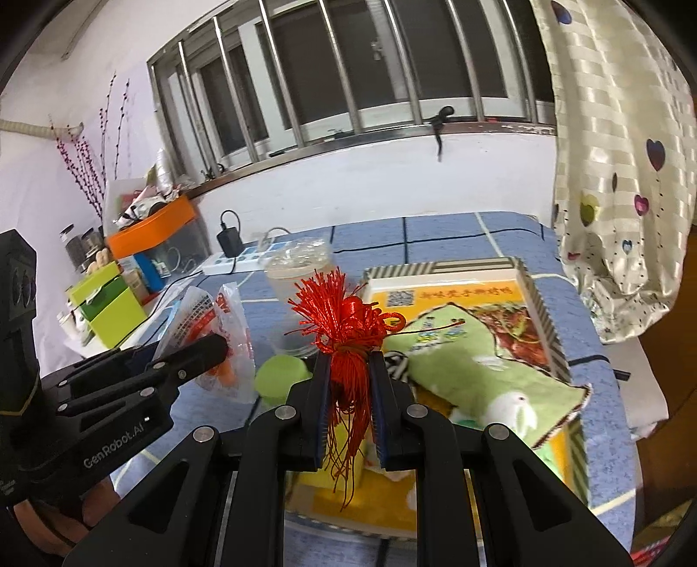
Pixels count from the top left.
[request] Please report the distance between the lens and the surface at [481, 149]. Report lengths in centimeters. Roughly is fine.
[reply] 47
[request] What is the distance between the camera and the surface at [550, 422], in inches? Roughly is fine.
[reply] 5
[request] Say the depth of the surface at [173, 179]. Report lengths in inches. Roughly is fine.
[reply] 25
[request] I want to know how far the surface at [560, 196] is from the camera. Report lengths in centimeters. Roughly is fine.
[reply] 45
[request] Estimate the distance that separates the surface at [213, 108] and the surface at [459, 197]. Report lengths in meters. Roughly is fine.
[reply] 0.80
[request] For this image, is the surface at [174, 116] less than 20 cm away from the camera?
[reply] No.
